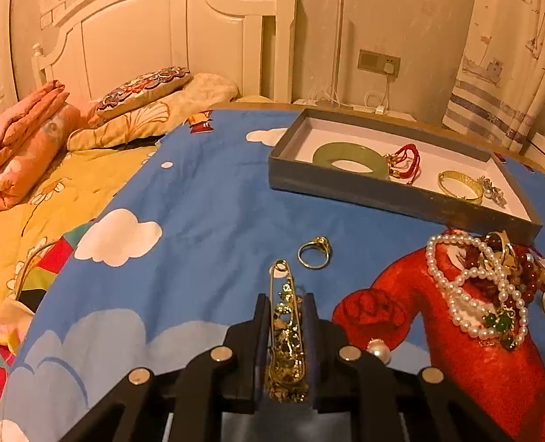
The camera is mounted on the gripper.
How far from the gold pin brooch seen at (285, 324) is the grey tray seen at (357, 192), in cm? 14.6 cm
Report the depth value at the surface at (320, 397). Report lengths in cm. 6.2 cm
What is the depth value of the gold pin brooch seen at (285, 324), in cm? 11.4 cm
